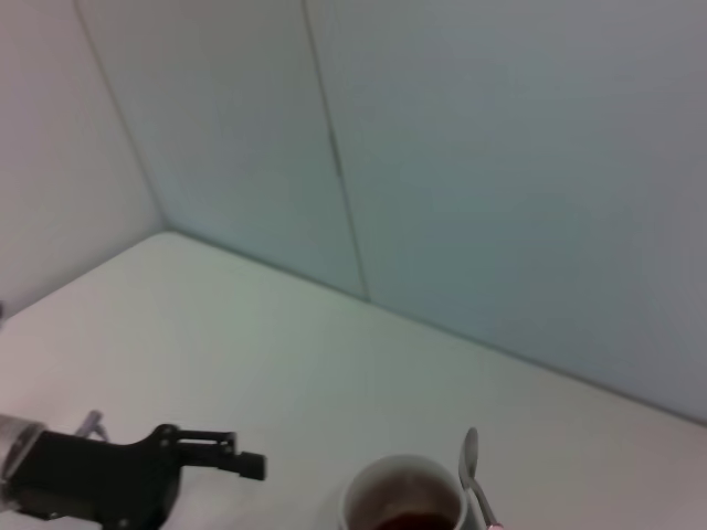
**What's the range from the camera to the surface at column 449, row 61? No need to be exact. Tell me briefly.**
Looks like 19 inches.

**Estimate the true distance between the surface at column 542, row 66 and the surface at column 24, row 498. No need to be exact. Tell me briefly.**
Roughly 17 inches in a straight line.

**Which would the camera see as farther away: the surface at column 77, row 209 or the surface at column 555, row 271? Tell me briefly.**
the surface at column 77, row 209

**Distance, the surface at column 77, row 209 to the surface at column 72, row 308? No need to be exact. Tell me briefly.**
Estimated: 6 inches.

